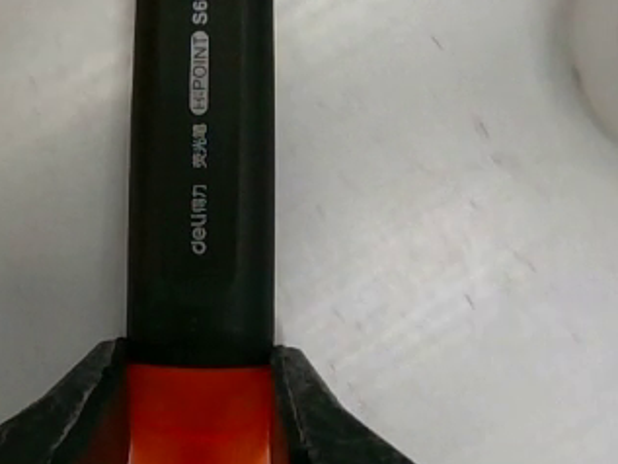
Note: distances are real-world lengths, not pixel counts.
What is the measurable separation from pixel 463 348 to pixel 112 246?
74 millimetres

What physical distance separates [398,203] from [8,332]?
8.0cm

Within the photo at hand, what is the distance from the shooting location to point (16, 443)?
0.09 metres

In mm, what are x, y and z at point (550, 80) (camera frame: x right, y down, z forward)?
(47, -29, 157)

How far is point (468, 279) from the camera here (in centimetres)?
15.9

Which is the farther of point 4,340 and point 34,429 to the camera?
point 4,340

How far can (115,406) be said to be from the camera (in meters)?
0.12

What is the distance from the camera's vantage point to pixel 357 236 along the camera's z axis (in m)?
0.15

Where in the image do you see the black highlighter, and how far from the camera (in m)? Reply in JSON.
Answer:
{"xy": [199, 135], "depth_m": 0.131}

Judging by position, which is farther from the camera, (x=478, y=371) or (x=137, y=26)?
(x=478, y=371)

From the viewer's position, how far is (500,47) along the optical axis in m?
0.15

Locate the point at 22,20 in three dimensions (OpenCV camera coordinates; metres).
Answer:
(-0.052, -0.038, 0.136)

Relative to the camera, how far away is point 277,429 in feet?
0.36

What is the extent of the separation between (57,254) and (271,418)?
0.170ft

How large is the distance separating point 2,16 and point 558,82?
106 mm

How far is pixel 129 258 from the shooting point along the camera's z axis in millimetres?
136

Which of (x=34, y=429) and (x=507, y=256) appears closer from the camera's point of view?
(x=34, y=429)

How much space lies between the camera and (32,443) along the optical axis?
0.09 m
